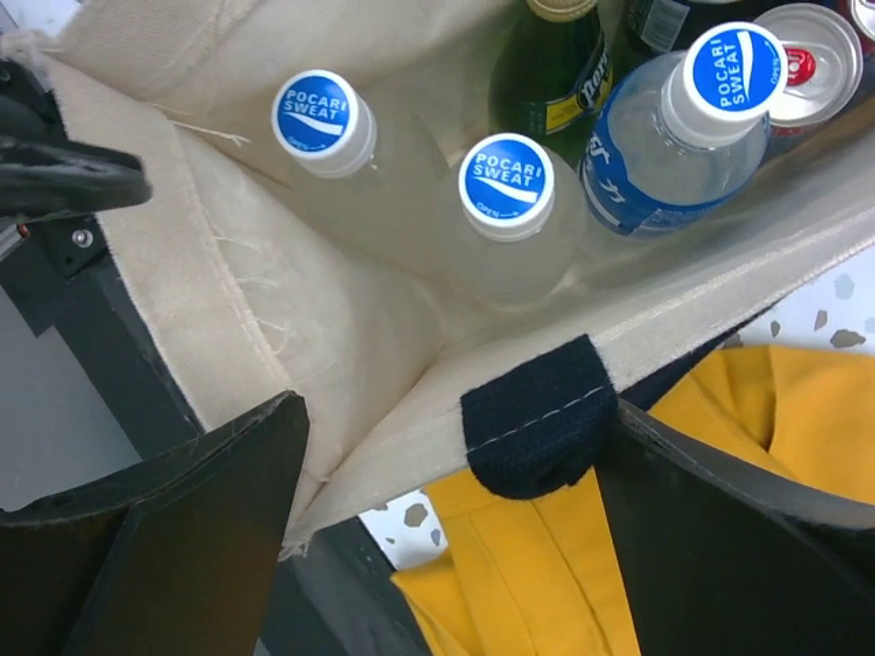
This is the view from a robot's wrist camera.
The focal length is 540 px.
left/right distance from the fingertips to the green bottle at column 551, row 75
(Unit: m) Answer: 0.046 meters to the right
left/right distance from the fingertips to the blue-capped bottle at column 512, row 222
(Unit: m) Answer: 0.021 meters to the right
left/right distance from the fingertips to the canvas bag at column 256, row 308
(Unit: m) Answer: 0.056 meters to the left
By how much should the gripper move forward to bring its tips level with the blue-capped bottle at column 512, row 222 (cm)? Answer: 4.9 centimeters
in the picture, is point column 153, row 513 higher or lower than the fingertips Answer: lower
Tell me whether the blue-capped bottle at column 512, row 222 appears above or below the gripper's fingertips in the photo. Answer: above
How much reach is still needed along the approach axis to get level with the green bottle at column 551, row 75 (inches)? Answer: 6.1 inches
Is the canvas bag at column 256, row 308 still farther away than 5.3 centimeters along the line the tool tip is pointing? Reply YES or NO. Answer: NO
